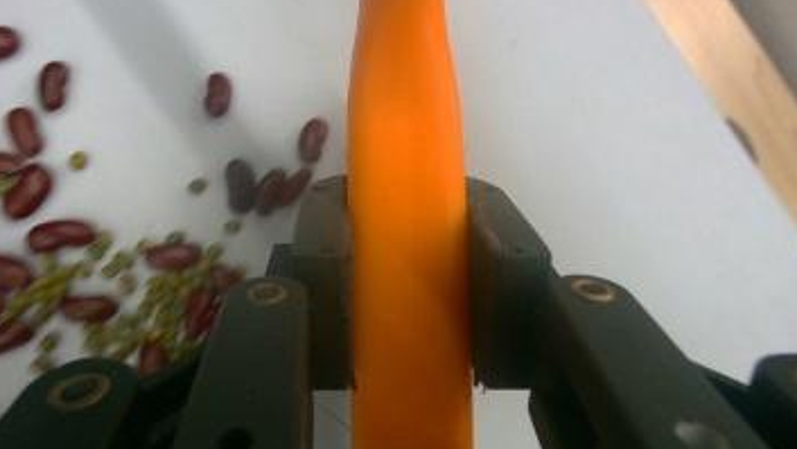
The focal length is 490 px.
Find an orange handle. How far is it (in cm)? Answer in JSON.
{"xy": [412, 402], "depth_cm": 7.6}
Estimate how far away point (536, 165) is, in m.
0.206
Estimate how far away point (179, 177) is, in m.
0.154
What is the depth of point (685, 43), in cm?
27.6
